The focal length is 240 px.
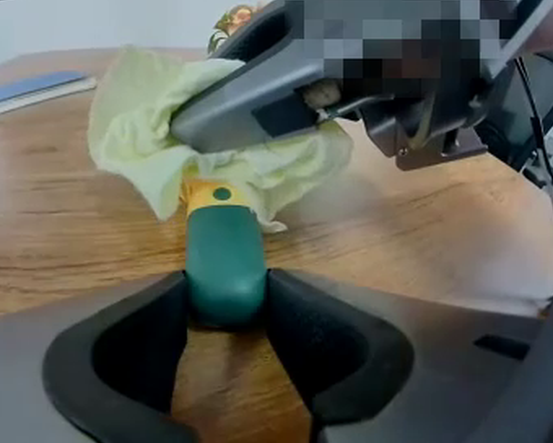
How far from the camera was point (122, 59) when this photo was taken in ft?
0.284

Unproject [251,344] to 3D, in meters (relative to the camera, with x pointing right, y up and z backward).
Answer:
(-0.010, -0.056, -0.113)

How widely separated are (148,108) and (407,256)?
187mm

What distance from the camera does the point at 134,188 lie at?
0.520 feet

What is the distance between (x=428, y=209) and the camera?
21.7 centimetres

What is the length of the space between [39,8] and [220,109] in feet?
3.237

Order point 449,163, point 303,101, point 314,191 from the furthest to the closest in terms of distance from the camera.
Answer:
point 449,163, point 314,191, point 303,101

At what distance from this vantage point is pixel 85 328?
0.169 ft

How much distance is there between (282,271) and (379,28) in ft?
0.314

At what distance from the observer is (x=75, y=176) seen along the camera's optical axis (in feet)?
0.492

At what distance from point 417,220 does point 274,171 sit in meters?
0.141

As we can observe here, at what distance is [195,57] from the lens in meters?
0.553

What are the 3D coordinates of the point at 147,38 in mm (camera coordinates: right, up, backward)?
(-434, 622, -615)

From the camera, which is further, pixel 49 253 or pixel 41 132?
pixel 41 132

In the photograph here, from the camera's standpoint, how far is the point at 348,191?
0.214m

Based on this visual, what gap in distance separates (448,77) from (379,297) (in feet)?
0.239

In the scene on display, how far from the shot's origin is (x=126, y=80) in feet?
0.306

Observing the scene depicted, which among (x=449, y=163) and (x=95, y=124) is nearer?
(x=95, y=124)

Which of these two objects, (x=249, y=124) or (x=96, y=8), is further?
(x=96, y=8)

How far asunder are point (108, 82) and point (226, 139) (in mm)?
69

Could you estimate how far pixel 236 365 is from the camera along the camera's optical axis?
0.343ft

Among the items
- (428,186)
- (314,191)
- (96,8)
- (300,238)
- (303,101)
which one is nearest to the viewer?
(303,101)

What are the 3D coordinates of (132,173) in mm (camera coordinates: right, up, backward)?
(-73, 22, -111)
